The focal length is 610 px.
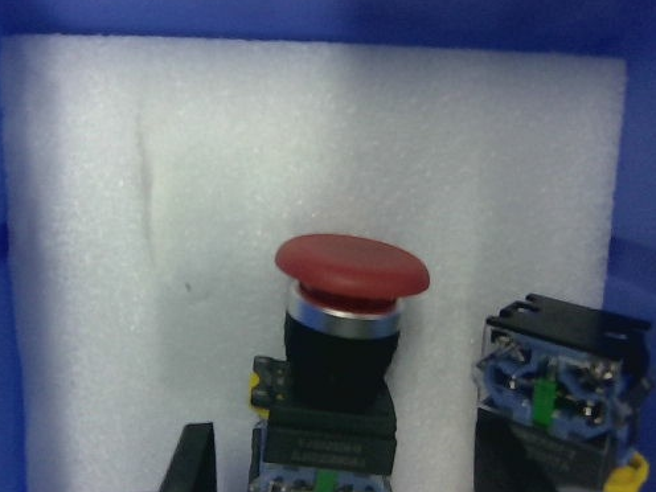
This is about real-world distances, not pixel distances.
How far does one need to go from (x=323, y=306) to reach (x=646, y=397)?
0.281ft

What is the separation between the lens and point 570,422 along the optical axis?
0.154 metres

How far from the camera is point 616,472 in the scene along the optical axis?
156 millimetres

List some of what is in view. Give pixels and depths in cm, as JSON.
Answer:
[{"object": "red button", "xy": [351, 307], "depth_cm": 15.0}]

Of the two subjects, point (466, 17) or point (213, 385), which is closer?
point (466, 17)

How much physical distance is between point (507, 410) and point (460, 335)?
0.105 ft

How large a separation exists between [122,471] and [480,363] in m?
0.109

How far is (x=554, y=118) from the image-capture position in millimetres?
178

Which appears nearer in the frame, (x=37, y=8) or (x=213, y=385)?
(x=37, y=8)

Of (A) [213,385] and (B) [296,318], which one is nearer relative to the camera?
(B) [296,318]

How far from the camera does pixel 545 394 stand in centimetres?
15.5

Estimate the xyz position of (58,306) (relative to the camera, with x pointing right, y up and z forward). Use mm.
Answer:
(-77, -17, 173)

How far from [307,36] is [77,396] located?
4.81 inches

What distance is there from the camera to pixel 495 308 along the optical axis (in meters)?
0.186

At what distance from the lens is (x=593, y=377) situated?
0.150 metres

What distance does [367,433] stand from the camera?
0.509ft

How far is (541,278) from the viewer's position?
18.6 cm

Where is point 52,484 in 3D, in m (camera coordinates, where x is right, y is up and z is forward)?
(-0.083, -0.072, 0.181)
